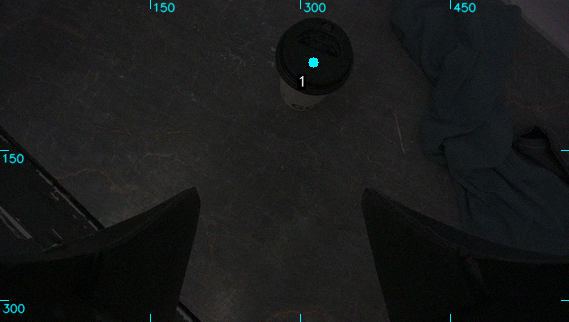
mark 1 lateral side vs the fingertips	Right
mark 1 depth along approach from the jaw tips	20.6 centimeters
